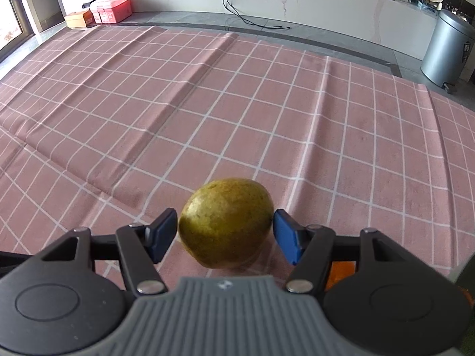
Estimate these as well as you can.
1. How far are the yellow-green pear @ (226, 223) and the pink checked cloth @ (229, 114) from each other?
around 167 mm
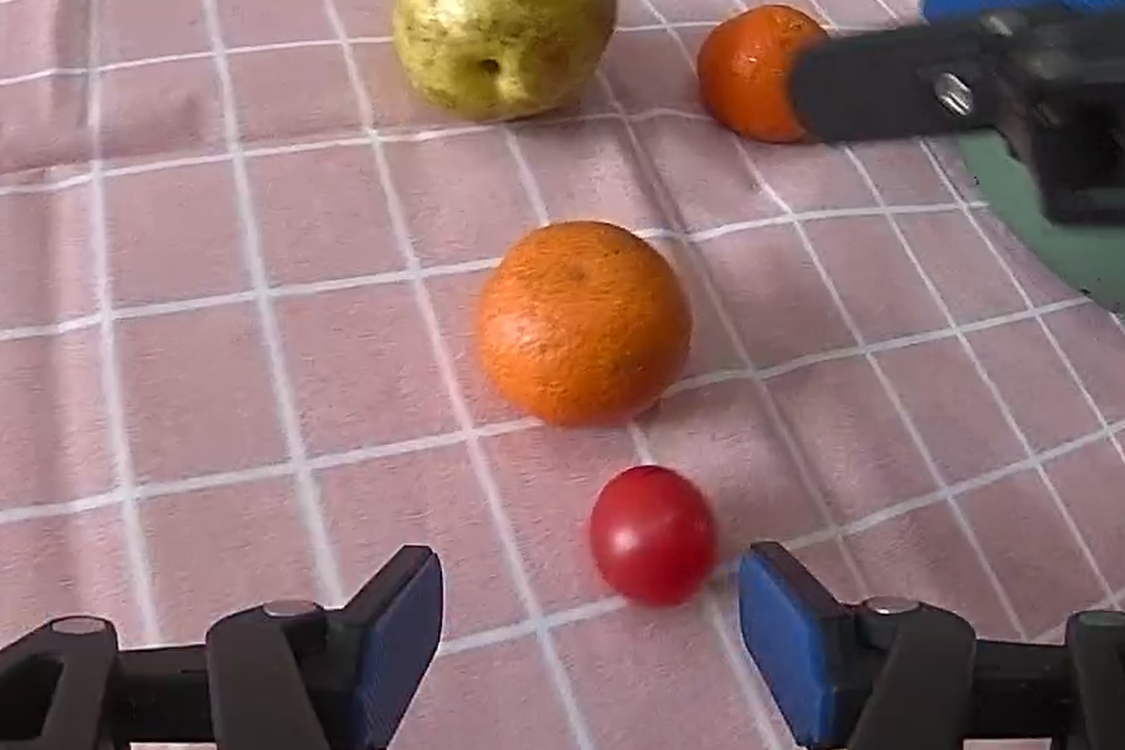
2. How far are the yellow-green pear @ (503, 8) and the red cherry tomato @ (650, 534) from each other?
around 136 mm
